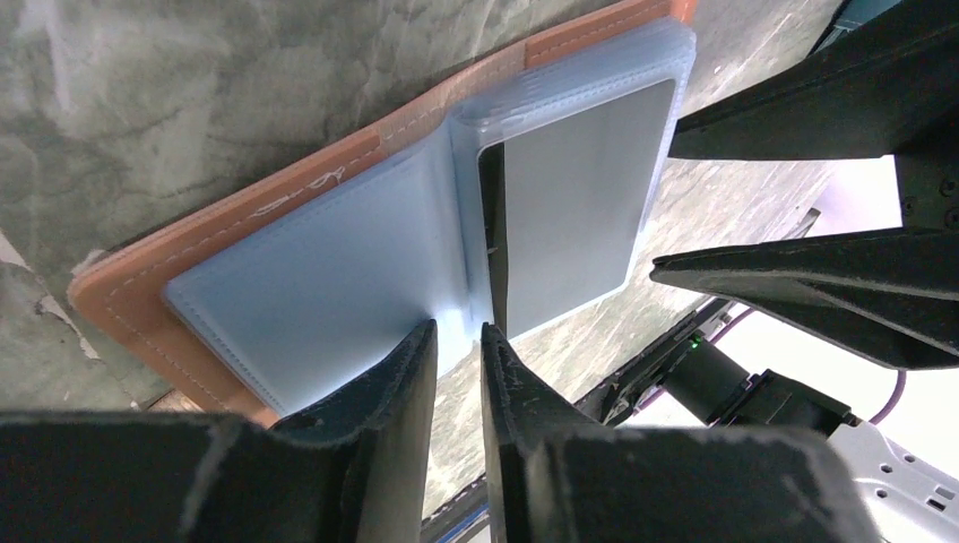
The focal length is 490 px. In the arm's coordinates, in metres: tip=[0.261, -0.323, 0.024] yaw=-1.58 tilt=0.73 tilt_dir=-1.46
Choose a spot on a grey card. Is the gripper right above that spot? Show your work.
Grey card: pixel (578, 192)
Going straight down, the gripper lands at: (455, 329)
Offset right in the picture ≈ 0.033 m
Offset up in the picture ≈ 0.042 m
Picture right, in the arm's axes = (cos(yaw), sin(yaw)) = (cos(-1.58), sin(-1.58)) = (-0.009, -1.000)
Picture up, in the arm's axes = (-sin(yaw), cos(yaw)) = (1.000, -0.009)
Move = offset right × picture right + offset up × picture up = 0.033 × (-0.009, -1.000) + 0.042 × (1.000, -0.009) = (0.042, -0.033) m
Target = tip + move = (0.261, -0.323) + (0.042, -0.033) = (0.303, -0.356) m
Length of the move = √(0.042² + (-0.033)²) = 0.053 m
Lined up (within 0.02 m)? 0.053 ≥ 0.02, so no
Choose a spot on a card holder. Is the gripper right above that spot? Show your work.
Card holder: pixel (147, 306)
Going straight down, the gripper lands at: (455, 329)
Offset right in the picture ≈ -0.064 m
Offset up in the picture ≈ 0.054 m
Picture right, in the arm's axes = (cos(yaw), sin(yaw)) = (cos(-1.58), sin(-1.58)) = (-0.009, -1.000)
Picture up, in the arm's axes = (-sin(yaw), cos(yaw)) = (1.000, -0.009)
Move = offset right × picture right + offset up × picture up = -0.064 × (-0.009, -1.000) + 0.054 × (1.000, -0.009) = (0.055, 0.064) m
Target = tip + move = (0.261, -0.323) + (0.055, 0.064) = (0.316, -0.259) m
Length of the move = √(0.055² + 0.064²) = 0.084 m
Lined up (within 0.02 m)? 0.084 ≥ 0.02, so no
